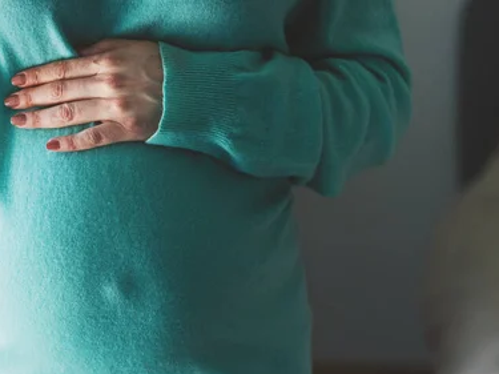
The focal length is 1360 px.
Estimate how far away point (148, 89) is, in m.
1.33
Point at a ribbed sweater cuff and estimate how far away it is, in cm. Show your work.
Position in the image: (196, 100)
Opposite edges: (196, 52), (197, 149)
Span in pixels = √((197 - 196)² + (149 - 52)²) = 97 px
True span ≈ 9.5 cm
Distance = focal length × true span / span in pixels = 1360 × 9.5 / 97 = 133.2 cm
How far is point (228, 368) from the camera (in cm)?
136.9
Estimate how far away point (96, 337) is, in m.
1.33
